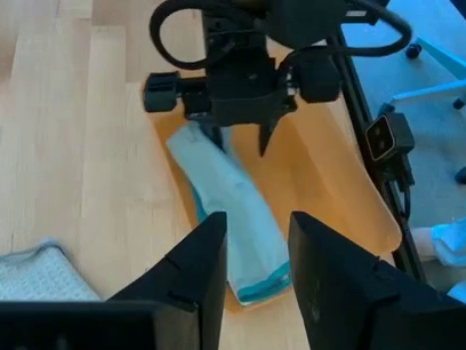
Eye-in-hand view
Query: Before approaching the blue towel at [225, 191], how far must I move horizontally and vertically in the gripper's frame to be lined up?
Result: Left 6mm, down 88mm
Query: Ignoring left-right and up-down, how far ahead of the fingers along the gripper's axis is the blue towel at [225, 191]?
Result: Around 239mm
